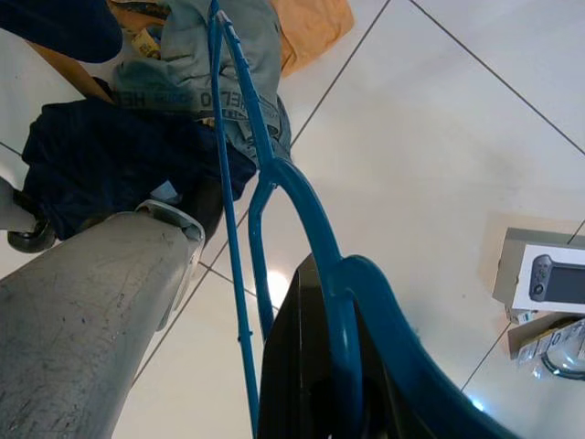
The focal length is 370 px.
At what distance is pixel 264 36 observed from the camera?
50.5 cm

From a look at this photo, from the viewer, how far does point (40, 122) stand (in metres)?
0.511

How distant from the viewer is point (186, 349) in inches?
26.53

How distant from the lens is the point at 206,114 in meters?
0.559

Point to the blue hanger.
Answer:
(266, 174)

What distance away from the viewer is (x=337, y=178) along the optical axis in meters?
0.658

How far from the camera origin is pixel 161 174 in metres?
0.547

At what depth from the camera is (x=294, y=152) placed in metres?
0.641

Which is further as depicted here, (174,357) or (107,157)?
(174,357)

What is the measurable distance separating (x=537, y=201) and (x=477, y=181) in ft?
0.464

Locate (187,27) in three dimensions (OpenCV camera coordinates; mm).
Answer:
(-144, -260, 521)

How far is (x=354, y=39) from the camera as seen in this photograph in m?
0.614

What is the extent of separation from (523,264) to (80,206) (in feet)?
2.507

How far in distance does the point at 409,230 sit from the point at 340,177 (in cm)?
17.0

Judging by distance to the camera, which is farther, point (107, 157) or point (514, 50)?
point (514, 50)

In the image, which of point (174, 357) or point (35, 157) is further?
point (174, 357)

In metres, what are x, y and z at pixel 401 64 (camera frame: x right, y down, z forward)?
(0.195, -0.259, 0.644)

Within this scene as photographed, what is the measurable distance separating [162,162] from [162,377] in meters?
0.400
